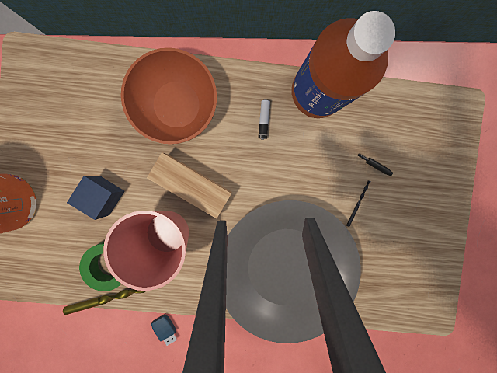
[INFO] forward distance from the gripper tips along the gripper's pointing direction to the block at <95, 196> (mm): 140
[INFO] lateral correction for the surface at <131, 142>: left
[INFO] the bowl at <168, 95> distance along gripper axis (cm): 24
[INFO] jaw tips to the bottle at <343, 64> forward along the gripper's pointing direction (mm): 147
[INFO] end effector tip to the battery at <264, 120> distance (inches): 9
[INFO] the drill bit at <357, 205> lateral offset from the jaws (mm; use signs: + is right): 132
